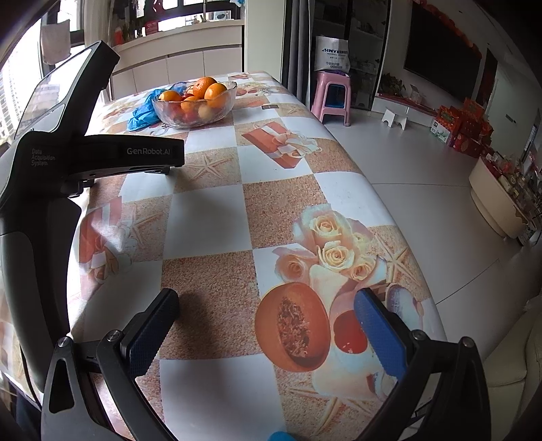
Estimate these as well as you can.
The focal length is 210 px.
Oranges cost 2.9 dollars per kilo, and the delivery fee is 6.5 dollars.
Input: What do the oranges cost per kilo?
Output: The oranges cost 2.9 dollars per kilo.
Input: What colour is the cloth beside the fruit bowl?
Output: Blue
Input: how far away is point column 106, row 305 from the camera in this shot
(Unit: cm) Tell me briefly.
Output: Looking through the camera, point column 106, row 305 is about 10.4 cm away.
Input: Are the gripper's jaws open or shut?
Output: The gripper's jaws are open.
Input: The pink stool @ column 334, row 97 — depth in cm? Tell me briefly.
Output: The camera sees the pink stool @ column 334, row 97 at a depth of 139.3 cm.
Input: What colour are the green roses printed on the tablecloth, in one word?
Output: Peach
